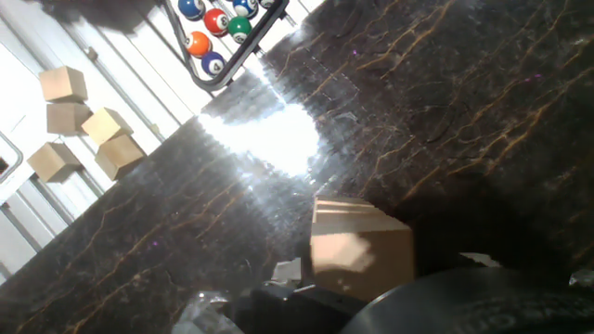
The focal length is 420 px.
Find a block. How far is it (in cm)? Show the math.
Position in the image: (62, 80)
Edge pixels: (59, 68), (67, 101)
Apparent span = √((67 − 59)² + (101 − 68)²) = 34 px
Physical span ≈ 3.7 cm
Distance = focal length × physical span ÷ apparent span = 420 × 3.7 ÷ 34 = 45.7 cm
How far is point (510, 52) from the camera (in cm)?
48.1
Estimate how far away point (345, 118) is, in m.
0.483
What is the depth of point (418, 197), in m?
0.483
